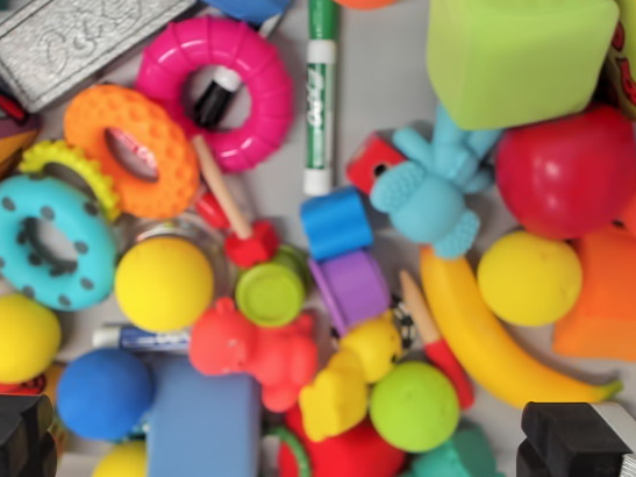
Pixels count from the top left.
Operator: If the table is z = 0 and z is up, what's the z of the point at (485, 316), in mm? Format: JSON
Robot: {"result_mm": 31}
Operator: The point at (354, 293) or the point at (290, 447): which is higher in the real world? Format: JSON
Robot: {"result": "point at (354, 293)"}
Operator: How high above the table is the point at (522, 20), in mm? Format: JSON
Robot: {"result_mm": 89}
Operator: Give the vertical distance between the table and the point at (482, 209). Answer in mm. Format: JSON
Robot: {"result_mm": 0}
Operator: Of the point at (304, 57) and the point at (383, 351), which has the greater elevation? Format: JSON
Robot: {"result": "point at (383, 351)"}
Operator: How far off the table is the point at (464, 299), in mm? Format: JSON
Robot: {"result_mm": 33}
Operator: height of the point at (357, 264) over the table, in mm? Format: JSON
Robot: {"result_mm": 38}
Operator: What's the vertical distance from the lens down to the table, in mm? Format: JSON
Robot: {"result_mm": 392}
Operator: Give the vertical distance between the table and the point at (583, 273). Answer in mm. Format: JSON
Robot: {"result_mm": 31}
